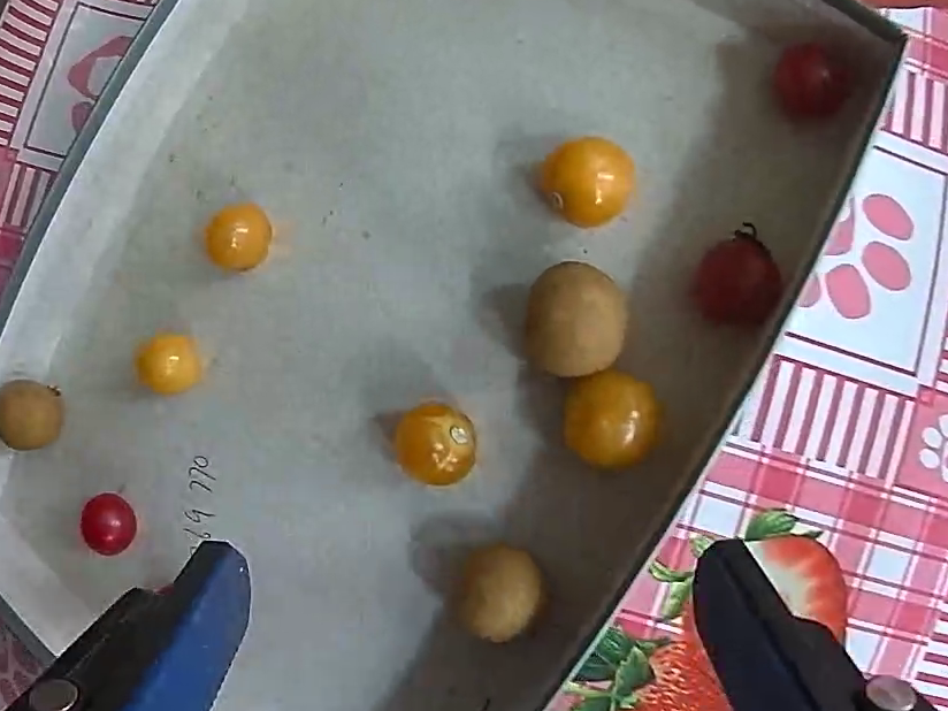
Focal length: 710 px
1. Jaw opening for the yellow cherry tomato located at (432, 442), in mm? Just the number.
22
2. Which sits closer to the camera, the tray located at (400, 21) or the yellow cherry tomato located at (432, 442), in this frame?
yellow cherry tomato
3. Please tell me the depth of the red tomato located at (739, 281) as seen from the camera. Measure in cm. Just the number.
16.7
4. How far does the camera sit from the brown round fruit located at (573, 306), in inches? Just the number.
6.6
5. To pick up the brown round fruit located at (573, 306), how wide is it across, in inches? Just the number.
1.0
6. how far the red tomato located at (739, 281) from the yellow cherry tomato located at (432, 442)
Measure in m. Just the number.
0.088
